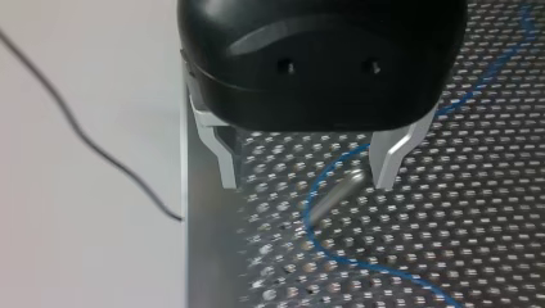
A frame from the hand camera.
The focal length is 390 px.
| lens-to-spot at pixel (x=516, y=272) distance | 0.395 metres |
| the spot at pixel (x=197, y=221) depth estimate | 0.365 metres |
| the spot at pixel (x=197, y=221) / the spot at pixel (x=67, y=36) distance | 0.243 metres |
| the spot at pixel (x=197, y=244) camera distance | 0.358 metres |
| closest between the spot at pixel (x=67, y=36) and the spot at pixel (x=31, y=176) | the spot at pixel (x=31, y=176) |
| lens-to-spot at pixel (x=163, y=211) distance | 0.366 metres |
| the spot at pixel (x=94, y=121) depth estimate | 0.384 metres |
